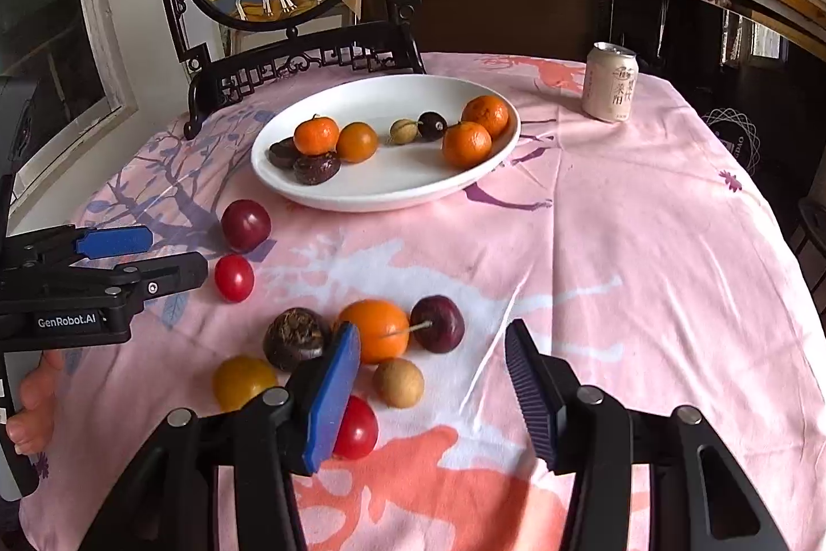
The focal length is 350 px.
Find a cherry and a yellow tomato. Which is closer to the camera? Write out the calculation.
Cherry: at (438, 324), depth: about 17.1 cm
Yellow tomato: at (243, 381), depth: about 14.7 cm
Comparison: 14.7 < 17.1
Closer: yellow tomato
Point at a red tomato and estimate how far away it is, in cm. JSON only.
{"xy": [234, 278], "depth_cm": 20.3}
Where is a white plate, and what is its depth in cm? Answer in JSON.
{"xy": [394, 181], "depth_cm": 29.0}
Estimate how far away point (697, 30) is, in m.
0.704
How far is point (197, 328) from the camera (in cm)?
19.8
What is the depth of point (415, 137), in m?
0.321
